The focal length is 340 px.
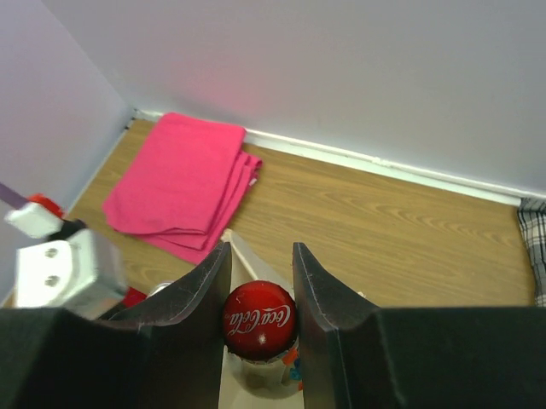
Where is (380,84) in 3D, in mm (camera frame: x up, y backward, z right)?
(171, -470, 148)

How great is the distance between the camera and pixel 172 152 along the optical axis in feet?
2.269

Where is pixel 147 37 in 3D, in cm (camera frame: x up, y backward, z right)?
(30.1, -58.9, -22.8)

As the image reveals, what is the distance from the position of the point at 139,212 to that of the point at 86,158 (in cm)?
26.0

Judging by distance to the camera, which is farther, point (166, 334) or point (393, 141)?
point (393, 141)

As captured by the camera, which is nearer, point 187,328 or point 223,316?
point 187,328

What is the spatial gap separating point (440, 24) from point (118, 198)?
60.5 centimetres

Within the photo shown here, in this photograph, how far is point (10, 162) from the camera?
63.6 centimetres

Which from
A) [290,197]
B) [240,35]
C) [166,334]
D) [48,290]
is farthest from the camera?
[290,197]

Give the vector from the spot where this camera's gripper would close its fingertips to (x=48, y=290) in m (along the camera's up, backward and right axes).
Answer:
(-0.022, -0.013, -0.105)

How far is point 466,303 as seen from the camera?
468mm

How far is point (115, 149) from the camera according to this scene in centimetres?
78.1

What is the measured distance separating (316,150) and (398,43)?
0.899ft

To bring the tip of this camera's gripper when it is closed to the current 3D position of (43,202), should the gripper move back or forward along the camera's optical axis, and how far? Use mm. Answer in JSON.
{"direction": "forward", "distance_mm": 35}

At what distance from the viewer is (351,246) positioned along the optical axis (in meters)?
0.545

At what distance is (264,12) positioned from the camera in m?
0.444

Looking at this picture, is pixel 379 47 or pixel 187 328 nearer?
pixel 187 328

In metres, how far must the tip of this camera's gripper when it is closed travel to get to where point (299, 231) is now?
0.432

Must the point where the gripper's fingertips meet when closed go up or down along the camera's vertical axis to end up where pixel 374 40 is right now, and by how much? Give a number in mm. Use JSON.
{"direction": "up", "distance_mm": 225}

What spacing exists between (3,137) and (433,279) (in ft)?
2.580

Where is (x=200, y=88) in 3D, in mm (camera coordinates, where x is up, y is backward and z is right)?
(233, -657, -146)

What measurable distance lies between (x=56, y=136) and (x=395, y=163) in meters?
0.689

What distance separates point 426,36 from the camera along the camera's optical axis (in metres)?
0.380

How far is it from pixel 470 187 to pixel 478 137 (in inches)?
3.98

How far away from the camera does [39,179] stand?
69.3 centimetres

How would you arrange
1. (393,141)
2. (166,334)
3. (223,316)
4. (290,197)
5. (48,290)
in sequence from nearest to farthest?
1. (166,334)
2. (223,316)
3. (48,290)
4. (393,141)
5. (290,197)

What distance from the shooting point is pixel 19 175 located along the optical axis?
65.7 centimetres
